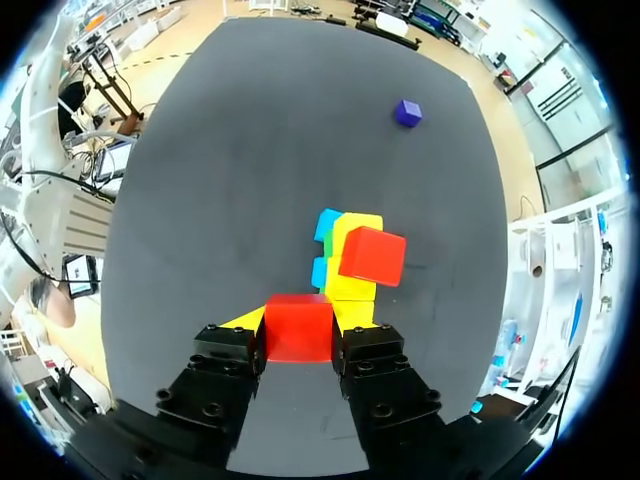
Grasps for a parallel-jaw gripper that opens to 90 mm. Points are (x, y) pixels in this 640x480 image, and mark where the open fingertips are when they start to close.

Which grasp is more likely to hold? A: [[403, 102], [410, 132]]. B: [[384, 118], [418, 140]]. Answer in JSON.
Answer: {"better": "A", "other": "misses"}

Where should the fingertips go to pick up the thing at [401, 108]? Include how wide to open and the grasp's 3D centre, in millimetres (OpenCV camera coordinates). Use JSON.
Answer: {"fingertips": [[390, 105], [421, 125]], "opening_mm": 62, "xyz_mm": [159, -187, 271]}

